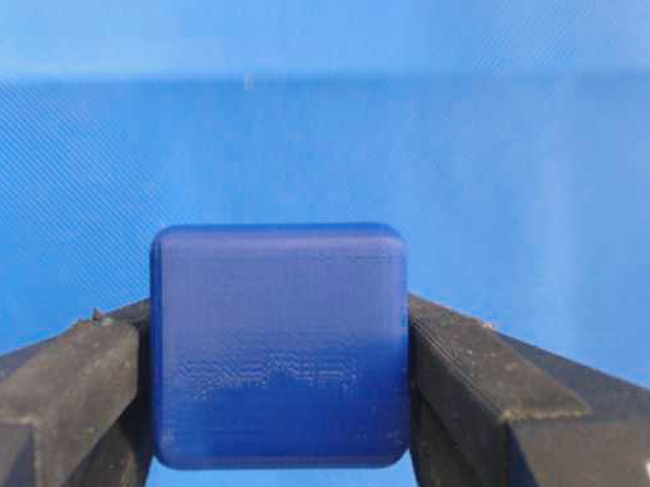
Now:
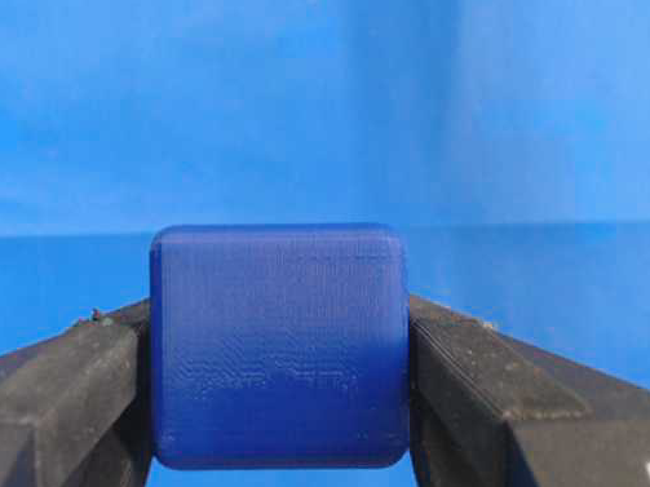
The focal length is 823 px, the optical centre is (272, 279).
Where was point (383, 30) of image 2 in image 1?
out of view
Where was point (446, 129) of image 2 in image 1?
out of view
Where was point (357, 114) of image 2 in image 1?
out of view
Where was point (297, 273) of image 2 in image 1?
moved
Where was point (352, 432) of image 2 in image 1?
moved
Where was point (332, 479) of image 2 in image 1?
[363, 479]
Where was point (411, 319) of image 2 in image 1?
on the gripper
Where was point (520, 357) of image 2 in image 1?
on the gripper
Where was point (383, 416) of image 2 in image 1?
moved
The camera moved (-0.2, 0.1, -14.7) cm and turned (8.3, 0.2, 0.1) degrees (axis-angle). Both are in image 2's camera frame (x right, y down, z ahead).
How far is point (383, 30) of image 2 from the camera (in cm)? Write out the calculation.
In image 1: out of view, so can't triangulate
Depth ≈ 40.3 cm
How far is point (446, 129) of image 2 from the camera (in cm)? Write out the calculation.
In image 1: out of view, so can't triangulate
Depth ≈ 39.9 cm
